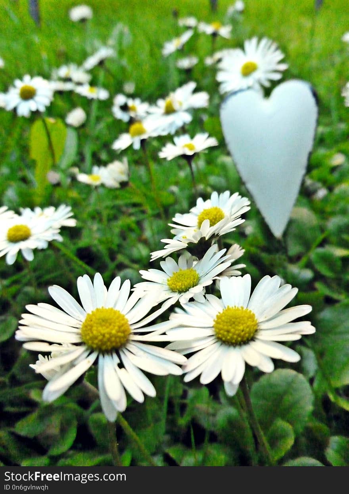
<question>I'd like to know the width of the green leaf located at (282, 399). (in centimeters)</question>
<answer>1.3 cm</answer>
<question>Quick check: how far is the daisy located at (100, 341) from the flower stem located at (255, 425) (centimeters)?</question>
<answer>3.1 cm</answer>
<question>Between the daisy located at (100, 341) and the green leaf located at (282, 399), which is further from where the shot was taken?</question>
<answer>The green leaf</answer>
<question>What distance is the yellow flower center located at (105, 329) from the camera at (centimeters)?</question>
<answer>10.5 cm</answer>
